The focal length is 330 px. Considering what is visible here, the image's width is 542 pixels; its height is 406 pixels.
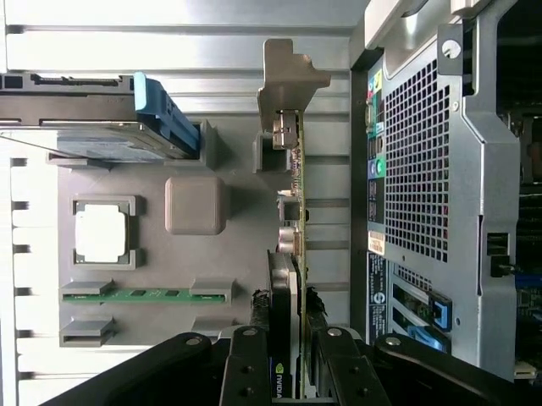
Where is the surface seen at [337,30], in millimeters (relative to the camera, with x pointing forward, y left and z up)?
(306, -62, 163)

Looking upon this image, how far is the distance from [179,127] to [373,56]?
166 millimetres

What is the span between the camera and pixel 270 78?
12.1 cm

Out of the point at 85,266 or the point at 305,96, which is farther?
the point at 85,266

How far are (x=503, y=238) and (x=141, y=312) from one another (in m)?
0.285

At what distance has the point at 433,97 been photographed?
185 millimetres

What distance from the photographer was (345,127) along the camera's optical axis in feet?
1.014

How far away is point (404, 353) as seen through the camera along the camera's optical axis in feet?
0.311

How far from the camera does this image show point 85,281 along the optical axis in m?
0.299

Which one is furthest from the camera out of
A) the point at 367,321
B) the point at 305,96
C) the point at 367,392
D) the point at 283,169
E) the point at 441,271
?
the point at 367,321

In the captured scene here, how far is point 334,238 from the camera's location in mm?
311

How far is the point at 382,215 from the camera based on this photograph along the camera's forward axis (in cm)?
26.1

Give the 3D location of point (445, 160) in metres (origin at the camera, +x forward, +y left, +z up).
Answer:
(0.173, -0.091, 0.024)

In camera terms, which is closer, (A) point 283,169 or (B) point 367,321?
(A) point 283,169

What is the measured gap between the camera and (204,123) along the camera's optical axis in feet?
0.862

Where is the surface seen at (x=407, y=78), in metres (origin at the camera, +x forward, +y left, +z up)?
(0.215, -0.089, 0.084)

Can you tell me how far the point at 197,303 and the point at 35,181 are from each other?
19.0 centimetres

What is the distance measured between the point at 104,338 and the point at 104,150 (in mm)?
165

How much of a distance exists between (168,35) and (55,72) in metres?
0.109

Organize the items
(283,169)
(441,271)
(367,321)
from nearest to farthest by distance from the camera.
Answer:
(441,271) → (283,169) → (367,321)

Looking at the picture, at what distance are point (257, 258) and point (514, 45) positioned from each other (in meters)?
0.296

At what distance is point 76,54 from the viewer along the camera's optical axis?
30.3 centimetres

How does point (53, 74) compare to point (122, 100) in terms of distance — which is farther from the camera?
point (53, 74)
